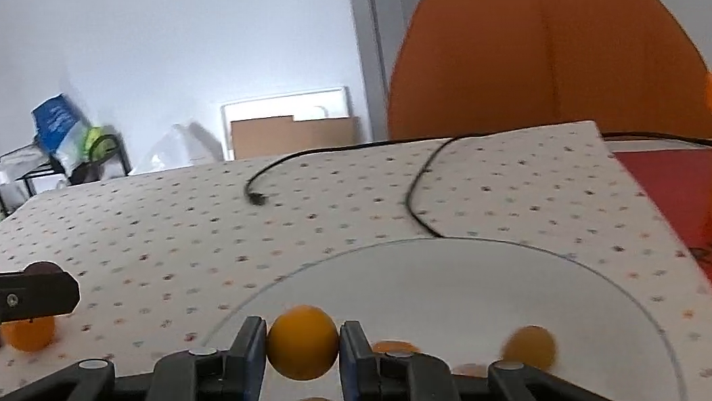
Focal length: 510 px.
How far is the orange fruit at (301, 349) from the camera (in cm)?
13.8
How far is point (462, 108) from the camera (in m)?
0.635
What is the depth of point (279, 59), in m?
1.693
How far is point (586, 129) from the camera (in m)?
0.456
